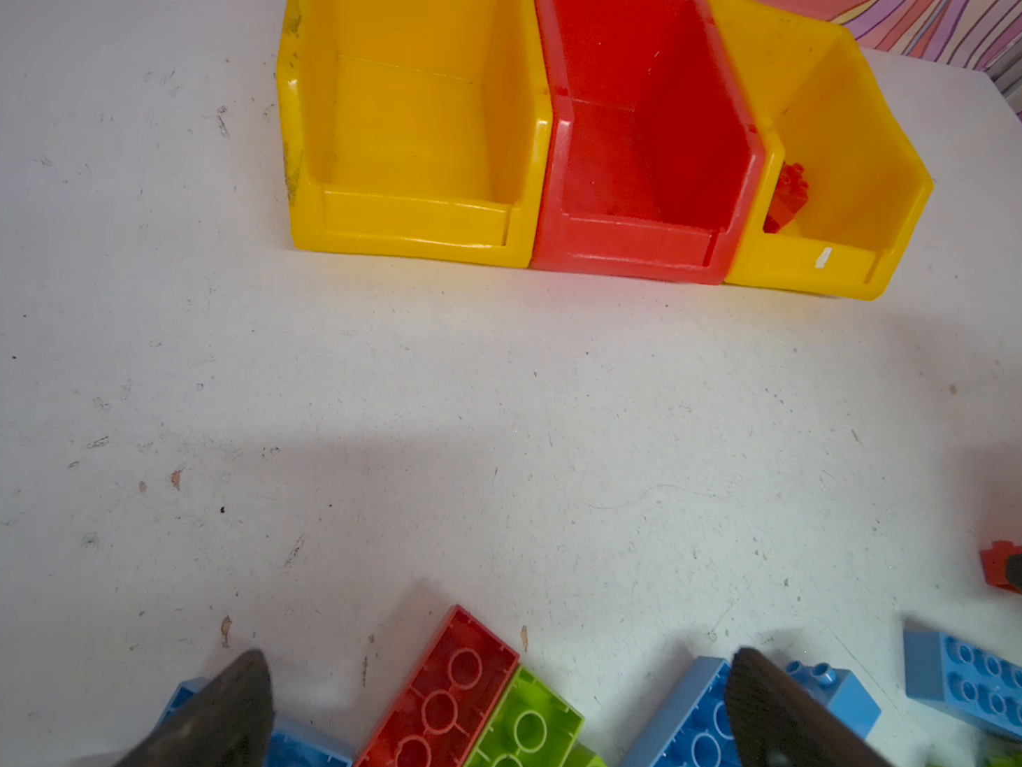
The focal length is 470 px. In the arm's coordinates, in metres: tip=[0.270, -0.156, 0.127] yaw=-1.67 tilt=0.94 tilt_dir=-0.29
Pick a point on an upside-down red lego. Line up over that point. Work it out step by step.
Upside-down red lego: at (437, 715)
Spot straight below the gripper: (429, 669)
Error right in the picture ≈ 0.004 m
Error up in the picture ≈ -0.015 m
Picture right, in the arm's axes = (cos(yaw), sin(yaw)) = (cos(-1.67), sin(-1.67)) = (-0.099, -0.995)
Picture up, in the arm's axes = (-sin(yaw), cos(yaw)) = (0.995, -0.099)
Move = error right · picture right + error up · picture up = 0.004 · (-0.099, -0.995) + (-0.015) · (0.995, -0.099) = (-0.015, -0.002) m
New position = tip + move = (0.270, -0.156) + (-0.015, -0.002) = (0.255, -0.158) m
Distance to move = √((-0.015)² + (-0.002)²) = 0.015 m
Already lined up (within 0.02 m)? 0.015 < 0.02, so yes
